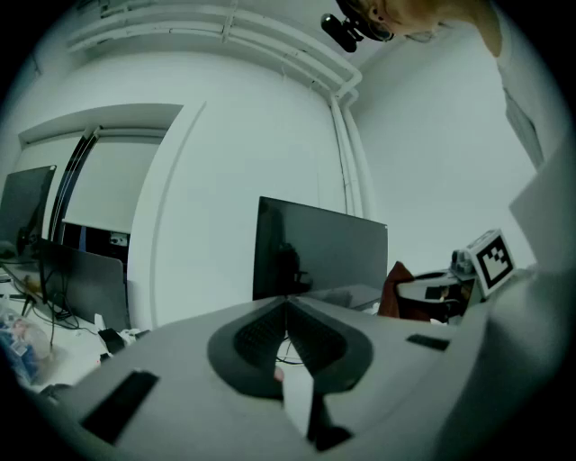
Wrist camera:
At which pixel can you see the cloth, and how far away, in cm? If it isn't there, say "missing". (391, 301), 17.7 cm
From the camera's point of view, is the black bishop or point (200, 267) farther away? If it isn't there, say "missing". missing
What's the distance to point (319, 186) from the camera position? About 79.7 cm.
